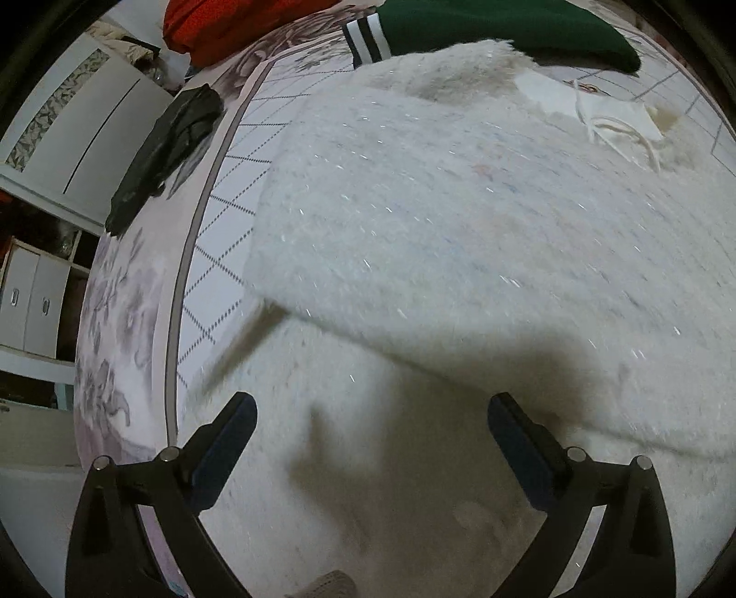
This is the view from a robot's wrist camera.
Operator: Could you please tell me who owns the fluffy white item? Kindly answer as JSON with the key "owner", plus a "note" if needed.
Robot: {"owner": null, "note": "The photo can't show who owns it."}
Operator: In this picture, how far from the camera is the fluffy white fleece garment @ (459,220)? Roughly is fine. Reply in plain English.
Robot: Looking through the camera, the fluffy white fleece garment @ (459,220) is about 17 centimeters away.
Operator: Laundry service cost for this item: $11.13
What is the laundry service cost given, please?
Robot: It is $11.13.
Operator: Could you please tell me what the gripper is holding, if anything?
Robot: The gripper's jaws are open and don't appear to be holding anything.
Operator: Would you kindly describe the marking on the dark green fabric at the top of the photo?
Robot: It has white stripes on a black band at its left end.
